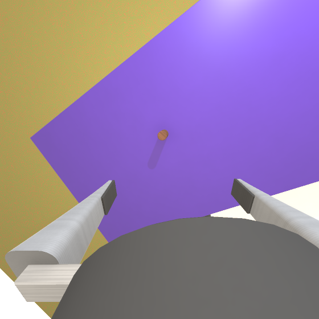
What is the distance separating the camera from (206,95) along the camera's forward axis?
0.32m

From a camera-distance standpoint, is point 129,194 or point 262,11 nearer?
point 262,11

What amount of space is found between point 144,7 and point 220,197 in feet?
4.86

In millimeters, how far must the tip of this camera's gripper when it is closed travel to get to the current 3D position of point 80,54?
1656

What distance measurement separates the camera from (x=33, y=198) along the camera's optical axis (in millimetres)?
1891

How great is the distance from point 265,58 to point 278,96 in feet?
0.28

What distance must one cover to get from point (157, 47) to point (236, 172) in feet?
1.22

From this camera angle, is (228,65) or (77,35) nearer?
(228,65)

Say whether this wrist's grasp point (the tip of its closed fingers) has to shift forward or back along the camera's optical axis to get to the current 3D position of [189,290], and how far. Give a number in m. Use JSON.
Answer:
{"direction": "back", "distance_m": 0.087}

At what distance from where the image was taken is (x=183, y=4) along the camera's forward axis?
3.206 feet

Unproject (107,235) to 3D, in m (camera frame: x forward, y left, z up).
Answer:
(0.524, 0.207, -0.306)

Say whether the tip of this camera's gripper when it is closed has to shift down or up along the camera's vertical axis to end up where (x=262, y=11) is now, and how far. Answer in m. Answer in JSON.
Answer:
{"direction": "up", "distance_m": 0.315}

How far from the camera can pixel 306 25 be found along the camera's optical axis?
0.25m

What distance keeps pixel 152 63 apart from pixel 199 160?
27.3 centimetres

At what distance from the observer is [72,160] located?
44.2 cm

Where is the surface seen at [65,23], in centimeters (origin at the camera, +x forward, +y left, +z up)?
(114.6, 82.5, 120.1)

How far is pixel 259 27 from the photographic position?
0.872 ft

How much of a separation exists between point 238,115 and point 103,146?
384 millimetres

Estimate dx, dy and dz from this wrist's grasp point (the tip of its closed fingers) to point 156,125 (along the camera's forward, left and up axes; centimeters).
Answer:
(25.8, 2.0, 11.4)

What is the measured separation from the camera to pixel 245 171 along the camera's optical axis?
0.36 meters

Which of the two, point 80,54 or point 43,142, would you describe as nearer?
point 43,142

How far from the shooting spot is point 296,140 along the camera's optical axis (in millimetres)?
315

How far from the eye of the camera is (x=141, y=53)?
31.4cm

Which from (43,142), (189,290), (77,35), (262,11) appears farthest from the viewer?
(77,35)

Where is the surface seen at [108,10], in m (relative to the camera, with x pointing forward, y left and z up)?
(1.067, 0.418, 1.221)

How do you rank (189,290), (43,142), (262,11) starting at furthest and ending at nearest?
1. (43,142)
2. (262,11)
3. (189,290)

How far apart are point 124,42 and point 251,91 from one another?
4.203ft
